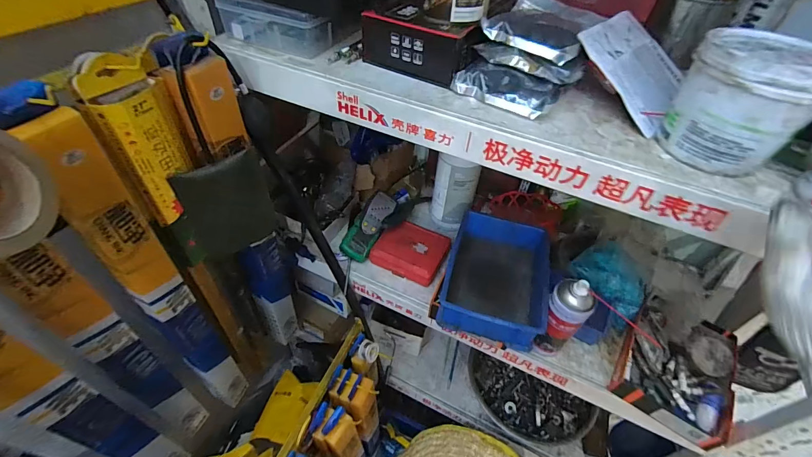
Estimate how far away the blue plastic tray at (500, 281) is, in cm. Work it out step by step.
Edges: (518, 223), (487, 339)
True size ≈ 22.8 cm
Apparent size = √((518 − 487)² + (339 − 223)²) = 120 px
Focal length ≈ 360 px
Distance = focal length × true size / apparent size = 360 × 22.8 / 120 = 68.4 cm
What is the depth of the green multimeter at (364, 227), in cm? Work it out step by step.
Edges: (386, 193), (349, 258)
True size ≈ 16.6 cm
Apparent size = √((386 − 349)² + (258 − 193)²) = 75 px
Distance = focal length × true size / apparent size = 360 × 16.6 / 75 = 79.7 cm
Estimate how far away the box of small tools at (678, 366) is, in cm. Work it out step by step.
Edges: (656, 295), (656, 456)
True size ≈ 28.6 cm
Apparent size = 456 − 295 = 161 px
Distance = focal length × true size / apparent size = 360 × 28.6 / 161 = 64.0 cm
